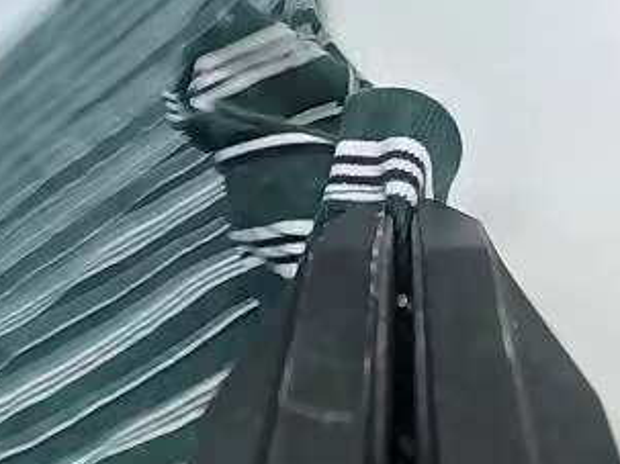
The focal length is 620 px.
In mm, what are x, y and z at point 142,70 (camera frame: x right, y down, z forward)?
(-81, -79, 311)

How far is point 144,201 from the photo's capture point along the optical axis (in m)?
0.249

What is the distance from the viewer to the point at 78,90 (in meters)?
0.342

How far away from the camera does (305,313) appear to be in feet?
0.221

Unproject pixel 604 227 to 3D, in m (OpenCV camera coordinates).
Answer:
(0.061, -0.001, 0.123)

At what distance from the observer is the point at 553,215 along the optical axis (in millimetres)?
132

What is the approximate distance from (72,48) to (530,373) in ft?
1.229

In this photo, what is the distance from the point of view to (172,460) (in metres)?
0.170

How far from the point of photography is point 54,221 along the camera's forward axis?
0.950 ft

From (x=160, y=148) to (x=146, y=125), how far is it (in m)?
0.024

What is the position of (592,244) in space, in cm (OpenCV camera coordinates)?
(5.9, 0.3, 12.3)

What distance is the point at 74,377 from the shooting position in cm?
22.0

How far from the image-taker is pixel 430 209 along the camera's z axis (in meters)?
0.083

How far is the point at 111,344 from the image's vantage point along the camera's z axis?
215 millimetres
